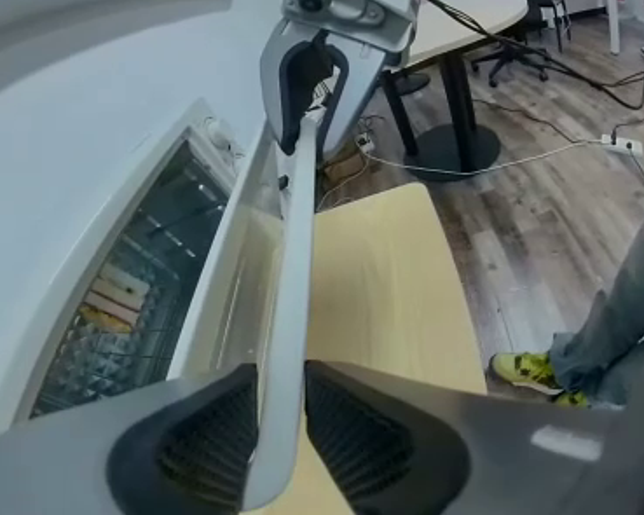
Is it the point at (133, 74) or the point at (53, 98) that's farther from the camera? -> It would be the point at (133, 74).
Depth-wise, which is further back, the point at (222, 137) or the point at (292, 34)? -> It would be the point at (222, 137).
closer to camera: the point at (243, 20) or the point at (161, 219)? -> The closer one is the point at (161, 219).
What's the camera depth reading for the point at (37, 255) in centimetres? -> 31.7cm.
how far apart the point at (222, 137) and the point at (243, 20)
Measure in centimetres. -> It comes to 196.9cm.
